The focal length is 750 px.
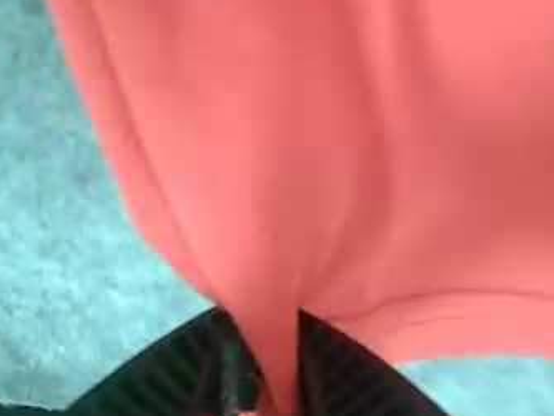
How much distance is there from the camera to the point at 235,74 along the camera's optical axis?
0.128m

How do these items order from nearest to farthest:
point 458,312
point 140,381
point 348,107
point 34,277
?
point 140,381
point 348,107
point 458,312
point 34,277

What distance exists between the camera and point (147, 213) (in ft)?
0.519

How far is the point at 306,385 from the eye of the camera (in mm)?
114

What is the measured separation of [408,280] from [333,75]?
5.0cm

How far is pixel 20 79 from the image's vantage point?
146 mm

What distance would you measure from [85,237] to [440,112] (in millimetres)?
88

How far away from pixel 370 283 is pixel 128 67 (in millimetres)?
64

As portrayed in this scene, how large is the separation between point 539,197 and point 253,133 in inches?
2.14

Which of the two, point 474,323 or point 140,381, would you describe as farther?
point 474,323

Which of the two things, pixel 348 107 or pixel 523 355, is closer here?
pixel 348 107

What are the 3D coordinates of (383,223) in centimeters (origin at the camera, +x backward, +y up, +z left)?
(-14.4, -0.3, -2.1)

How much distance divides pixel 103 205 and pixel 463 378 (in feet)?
0.318

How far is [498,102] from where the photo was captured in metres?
0.125

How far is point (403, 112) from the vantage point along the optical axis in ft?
0.422

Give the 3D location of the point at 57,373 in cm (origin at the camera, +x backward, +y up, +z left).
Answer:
(-21.4, -4.6, 6.1)

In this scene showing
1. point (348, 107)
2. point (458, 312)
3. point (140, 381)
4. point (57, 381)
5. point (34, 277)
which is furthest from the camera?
point (57, 381)

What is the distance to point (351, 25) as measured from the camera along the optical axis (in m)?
0.120

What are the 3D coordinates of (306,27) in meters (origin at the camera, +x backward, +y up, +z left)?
(-0.121, 0.029, -0.005)

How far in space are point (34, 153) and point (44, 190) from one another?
0.010 metres

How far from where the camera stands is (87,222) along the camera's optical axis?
6.71 inches

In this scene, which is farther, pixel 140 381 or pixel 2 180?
pixel 2 180

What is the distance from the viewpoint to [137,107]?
0.445 feet
